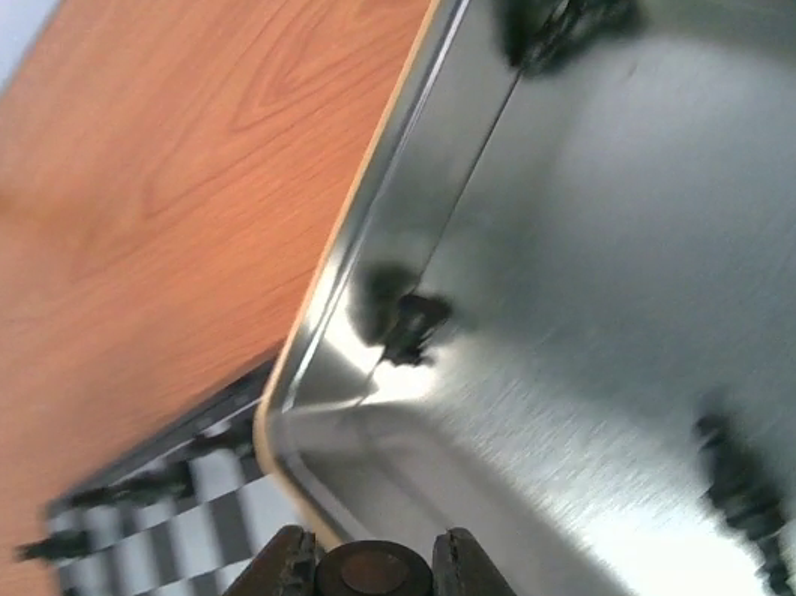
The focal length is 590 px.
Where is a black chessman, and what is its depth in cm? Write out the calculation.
Location: (69, 542)
Edges: (17, 552), (90, 541)
Apparent size = sqrt((90 - 17)**2 + (552 - 541)**2) = 74 px
Real size ~ 4.7 cm
Depth = focal length * real size / apparent size = 590 * 4.7 / 74 = 37.5 cm
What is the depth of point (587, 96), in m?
0.18
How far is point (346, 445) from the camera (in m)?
0.23
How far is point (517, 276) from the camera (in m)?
0.20
